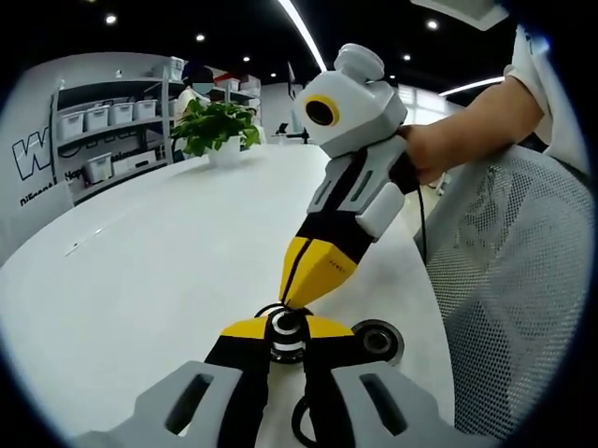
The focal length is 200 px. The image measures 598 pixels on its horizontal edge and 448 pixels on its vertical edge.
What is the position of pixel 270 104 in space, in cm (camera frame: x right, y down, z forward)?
(-66.7, -352.6, 482.4)

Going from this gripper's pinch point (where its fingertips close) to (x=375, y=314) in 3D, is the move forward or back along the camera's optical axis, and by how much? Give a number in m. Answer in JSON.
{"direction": "forward", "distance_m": 0.030}

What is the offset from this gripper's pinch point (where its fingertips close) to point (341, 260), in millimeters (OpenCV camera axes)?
(24, -39, -6)

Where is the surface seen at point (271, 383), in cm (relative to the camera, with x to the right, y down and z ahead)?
(-1.4, 9.9, 9.6)

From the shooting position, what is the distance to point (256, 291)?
0.172 m

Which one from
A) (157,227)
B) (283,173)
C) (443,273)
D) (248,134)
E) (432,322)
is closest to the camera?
(432,322)

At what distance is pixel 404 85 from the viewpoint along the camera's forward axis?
12.777ft

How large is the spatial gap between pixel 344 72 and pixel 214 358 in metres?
0.183

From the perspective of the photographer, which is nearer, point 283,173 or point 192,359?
point 192,359

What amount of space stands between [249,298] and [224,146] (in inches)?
27.87

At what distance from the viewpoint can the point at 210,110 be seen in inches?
24.88

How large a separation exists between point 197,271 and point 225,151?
0.658 meters

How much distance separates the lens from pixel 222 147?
2.319 feet

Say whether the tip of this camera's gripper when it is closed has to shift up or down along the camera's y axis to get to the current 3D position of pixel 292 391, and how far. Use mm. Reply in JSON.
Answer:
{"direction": "down", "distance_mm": 43}

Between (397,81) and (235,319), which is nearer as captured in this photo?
(235,319)

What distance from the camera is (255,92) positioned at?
3.733m

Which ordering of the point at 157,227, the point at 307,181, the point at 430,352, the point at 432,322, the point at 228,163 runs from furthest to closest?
the point at 228,163 → the point at 307,181 → the point at 157,227 → the point at 432,322 → the point at 430,352

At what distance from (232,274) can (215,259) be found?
0.118 ft

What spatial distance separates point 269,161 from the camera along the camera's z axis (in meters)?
0.830

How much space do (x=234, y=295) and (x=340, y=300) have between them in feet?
0.314

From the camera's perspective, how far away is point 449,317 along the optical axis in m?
0.138

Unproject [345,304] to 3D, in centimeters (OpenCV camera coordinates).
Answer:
(4.4, 6.7, 15.8)

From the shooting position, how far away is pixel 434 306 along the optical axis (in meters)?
0.142

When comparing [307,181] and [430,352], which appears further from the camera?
[307,181]

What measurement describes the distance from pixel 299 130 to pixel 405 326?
2147 millimetres

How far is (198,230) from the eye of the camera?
0.906ft

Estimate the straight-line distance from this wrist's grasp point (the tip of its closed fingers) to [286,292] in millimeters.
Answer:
20
